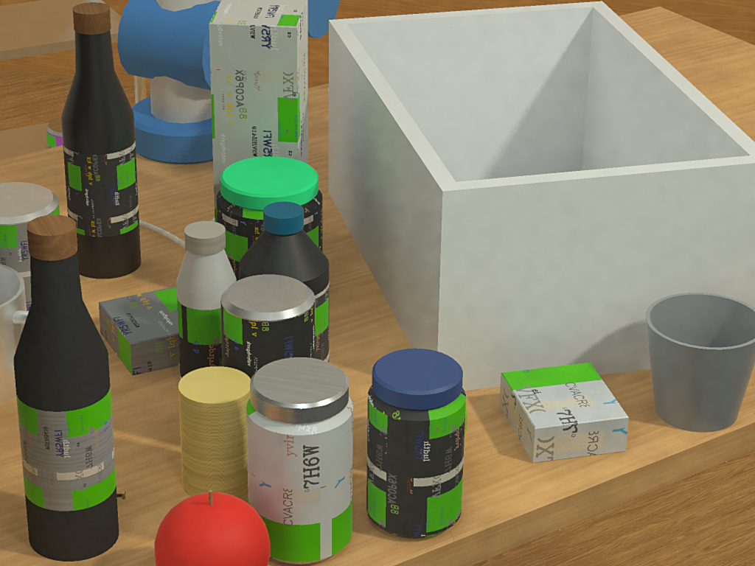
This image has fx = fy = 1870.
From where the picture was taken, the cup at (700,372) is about 1.35 m away.
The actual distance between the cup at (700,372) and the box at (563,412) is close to 0.10 m.
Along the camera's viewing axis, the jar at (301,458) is 1.19 m out.
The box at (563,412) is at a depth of 1.35 m.
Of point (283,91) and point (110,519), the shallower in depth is point (110,519).
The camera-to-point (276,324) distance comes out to 1.29 m.
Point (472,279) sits 1.39 m from the camera.
